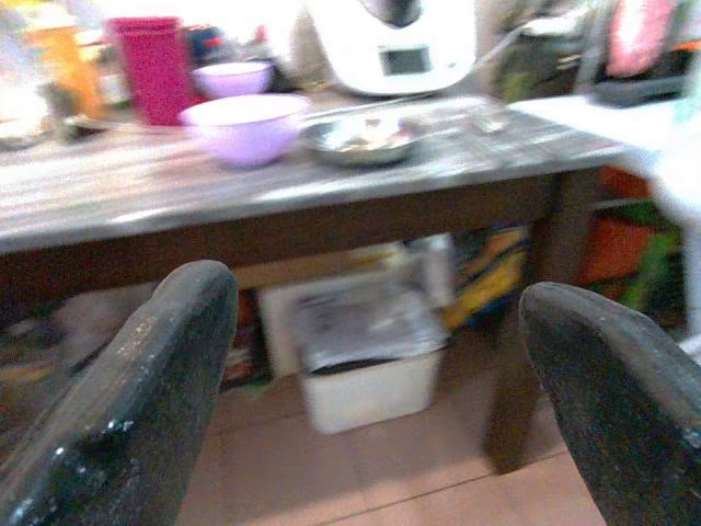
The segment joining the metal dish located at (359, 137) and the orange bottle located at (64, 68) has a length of forty-eight centimetres.
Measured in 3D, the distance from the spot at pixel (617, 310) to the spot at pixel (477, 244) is ninety-nine centimetres.
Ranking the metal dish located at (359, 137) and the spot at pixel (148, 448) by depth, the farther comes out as the metal dish located at (359, 137).
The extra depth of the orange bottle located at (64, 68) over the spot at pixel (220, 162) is fourteen centimetres.
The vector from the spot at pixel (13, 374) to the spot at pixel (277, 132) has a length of seventy-five centimetres.
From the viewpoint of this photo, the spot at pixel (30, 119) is seventy centimetres away.
